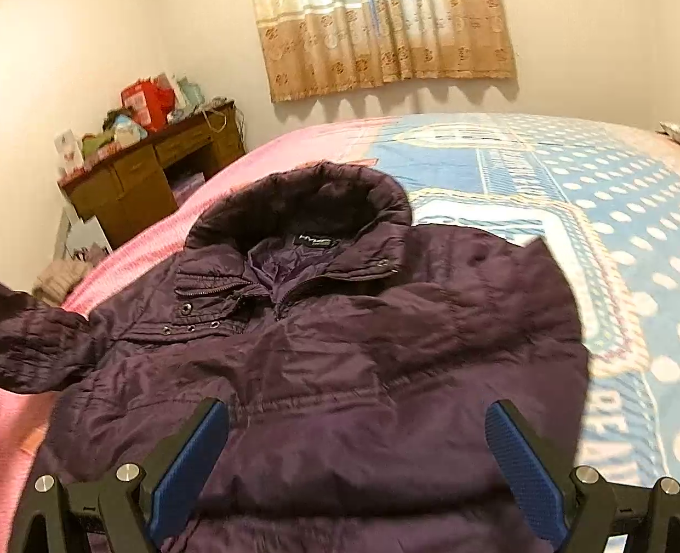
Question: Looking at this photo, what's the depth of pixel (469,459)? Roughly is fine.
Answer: 12 centimeters

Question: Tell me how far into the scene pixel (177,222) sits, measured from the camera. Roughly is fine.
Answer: 56 centimeters

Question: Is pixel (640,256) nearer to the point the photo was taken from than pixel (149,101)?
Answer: yes

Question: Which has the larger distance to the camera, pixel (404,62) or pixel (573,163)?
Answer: pixel (404,62)

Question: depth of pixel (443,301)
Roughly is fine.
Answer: 18 centimeters

